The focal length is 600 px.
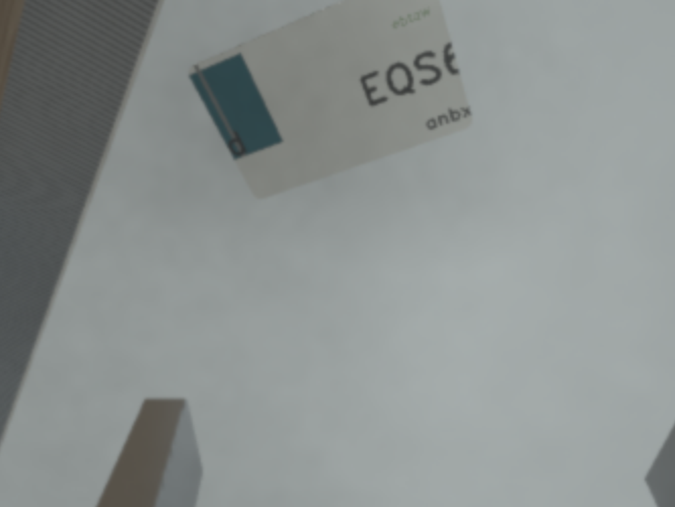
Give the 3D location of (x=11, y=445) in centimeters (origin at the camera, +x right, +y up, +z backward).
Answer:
(-18.9, -11.1, -33.9)

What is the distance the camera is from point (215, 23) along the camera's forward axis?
202 millimetres

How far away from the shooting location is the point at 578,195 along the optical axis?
228mm

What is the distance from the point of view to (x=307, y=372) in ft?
0.952

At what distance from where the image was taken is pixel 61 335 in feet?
0.941

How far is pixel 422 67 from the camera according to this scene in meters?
0.205

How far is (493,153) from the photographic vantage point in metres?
0.221

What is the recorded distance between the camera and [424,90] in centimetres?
20.9

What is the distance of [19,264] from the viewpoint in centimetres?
130.3
